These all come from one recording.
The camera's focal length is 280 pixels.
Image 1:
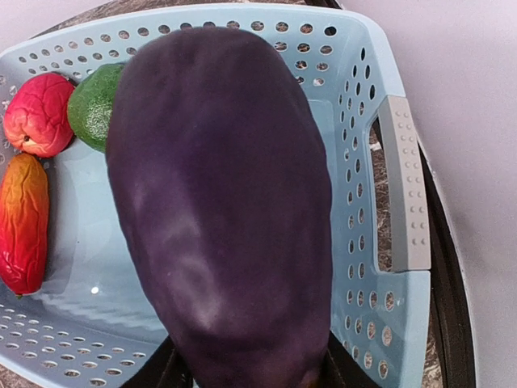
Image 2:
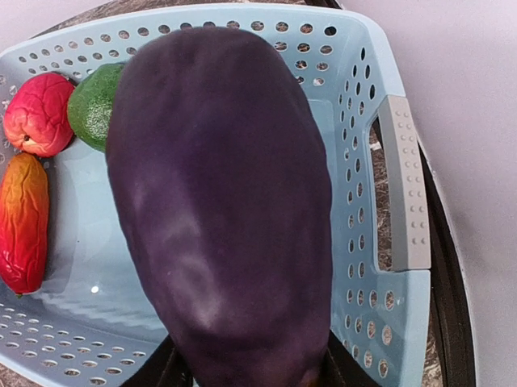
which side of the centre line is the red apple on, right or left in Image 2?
Left
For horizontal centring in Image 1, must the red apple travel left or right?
Right
